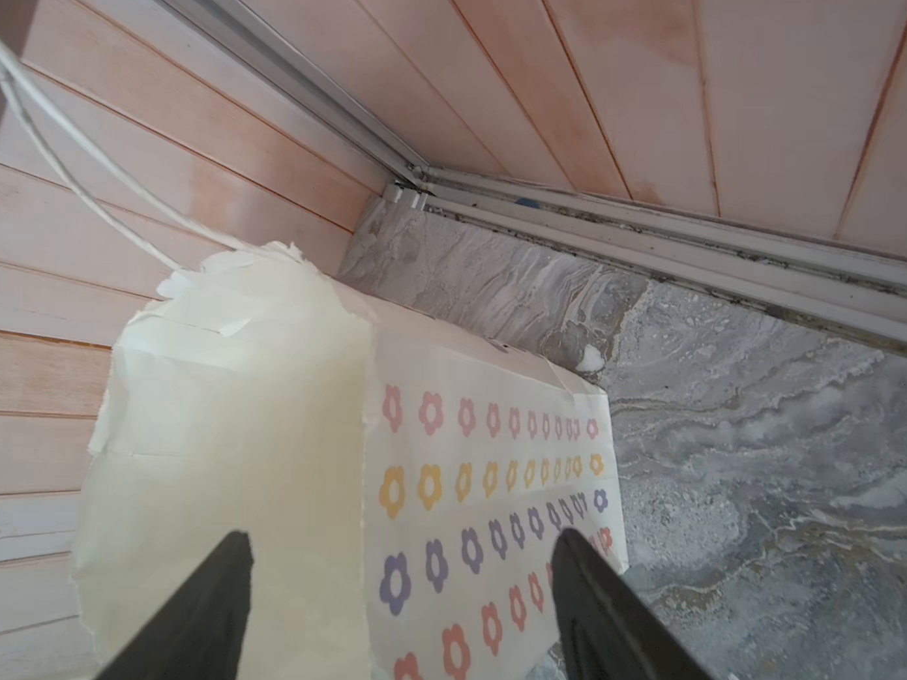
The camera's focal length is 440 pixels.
1. Is the white paper bag near (375,398) on the gripper's line, within 2 centimetres?
Yes
2. Approach-axis distance from fingertips to the white paper bag near (375,398), please. Tell me briefly.
Around 4.4 centimetres to go.
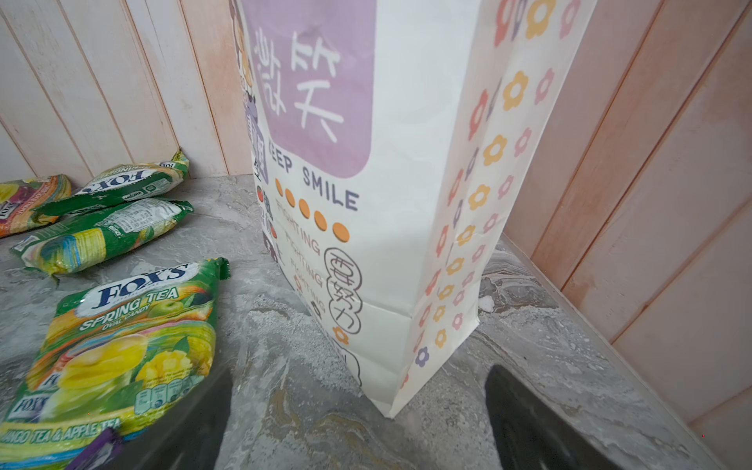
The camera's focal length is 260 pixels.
3. Is the white paper bag near (400,98) on the gripper's line, within 4 centimetres?
No
4. Approach-axis distance from fingertips to the Spring Tea packet near (131,181), please. Tell me briefly.
Around 25.9 centimetres to go.
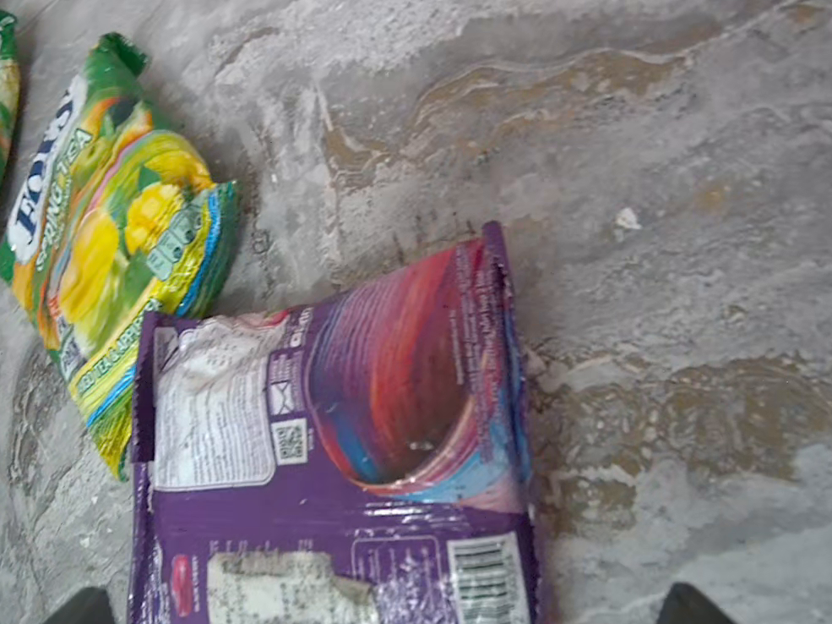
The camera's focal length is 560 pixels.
5. Is the purple packet near (340,590) on the gripper's line, within 3.2 centimetres?
No
6. Approach-axis distance from fingertips to the purple packet near (340,590), please. Tell me briefly.
Around 4.3 centimetres to go.
